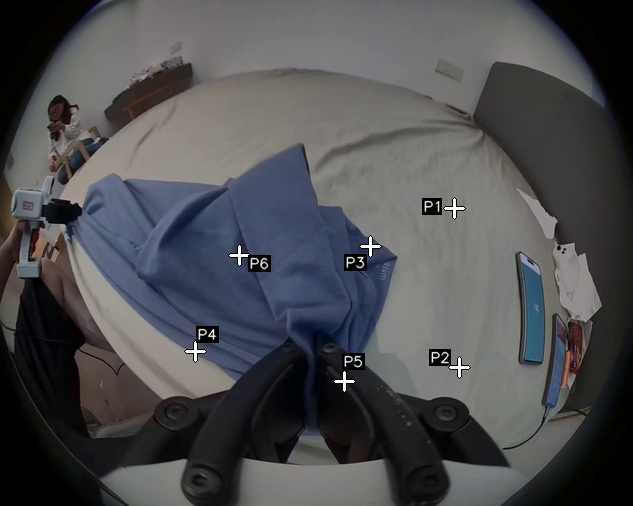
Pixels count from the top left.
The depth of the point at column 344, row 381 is 2.4 in.
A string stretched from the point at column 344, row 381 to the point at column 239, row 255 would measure 4.6 in.
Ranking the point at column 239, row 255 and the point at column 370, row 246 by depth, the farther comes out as the point at column 370, row 246.
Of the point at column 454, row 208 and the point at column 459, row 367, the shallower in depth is the point at column 459, row 367.
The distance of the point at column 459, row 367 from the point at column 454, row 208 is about 8.0 in.
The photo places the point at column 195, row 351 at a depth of 4.5 in.
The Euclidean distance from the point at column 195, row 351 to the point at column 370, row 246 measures 6.9 in.
